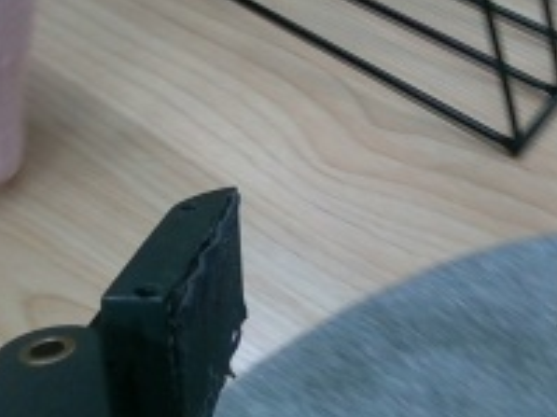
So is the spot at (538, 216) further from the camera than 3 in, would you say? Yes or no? Yes
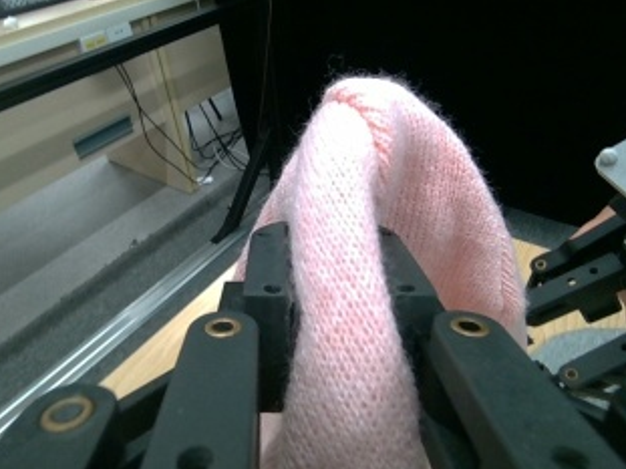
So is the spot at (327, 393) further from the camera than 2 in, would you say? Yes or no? Yes
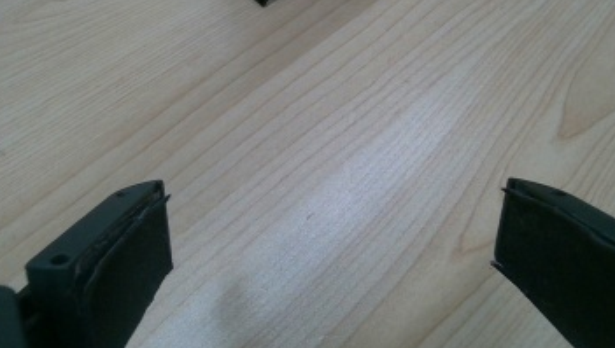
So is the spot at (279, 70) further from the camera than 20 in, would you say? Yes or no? No
